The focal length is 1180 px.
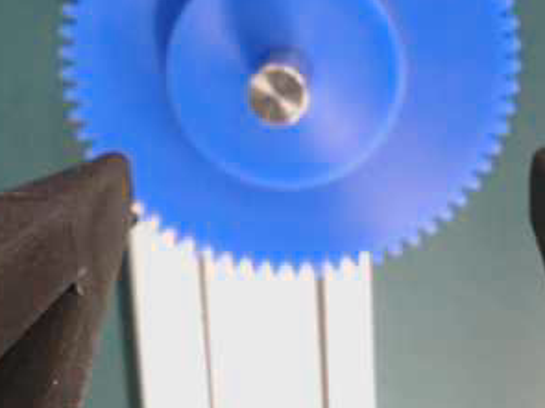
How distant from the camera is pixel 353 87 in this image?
0.825 ft

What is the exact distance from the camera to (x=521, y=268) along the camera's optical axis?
32.8cm

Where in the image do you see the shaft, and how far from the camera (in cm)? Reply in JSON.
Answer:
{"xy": [278, 91], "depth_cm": 23.4}

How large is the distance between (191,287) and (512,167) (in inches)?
3.69

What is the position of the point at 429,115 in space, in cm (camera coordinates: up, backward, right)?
(2.0, -25.8, 3.5)

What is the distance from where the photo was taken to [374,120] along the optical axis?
254 mm

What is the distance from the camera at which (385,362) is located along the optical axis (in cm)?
34.1

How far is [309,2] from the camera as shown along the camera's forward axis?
0.247 m

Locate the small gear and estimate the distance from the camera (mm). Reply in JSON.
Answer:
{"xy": [289, 50], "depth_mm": 247}

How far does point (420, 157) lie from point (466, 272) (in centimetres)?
7.7

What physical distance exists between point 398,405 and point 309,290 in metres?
0.049

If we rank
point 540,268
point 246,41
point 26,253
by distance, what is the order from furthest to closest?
point 540,268 → point 246,41 → point 26,253

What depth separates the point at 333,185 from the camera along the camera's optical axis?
26.6cm

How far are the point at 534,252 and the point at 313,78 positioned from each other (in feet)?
0.351

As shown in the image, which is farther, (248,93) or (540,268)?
(540,268)

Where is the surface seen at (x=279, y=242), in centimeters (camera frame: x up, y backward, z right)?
(-0.9, -27.3, 0.2)

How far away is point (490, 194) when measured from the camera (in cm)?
32.1

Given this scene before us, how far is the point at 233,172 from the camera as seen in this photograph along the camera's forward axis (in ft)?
0.854

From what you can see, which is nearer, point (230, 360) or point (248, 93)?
point (248, 93)
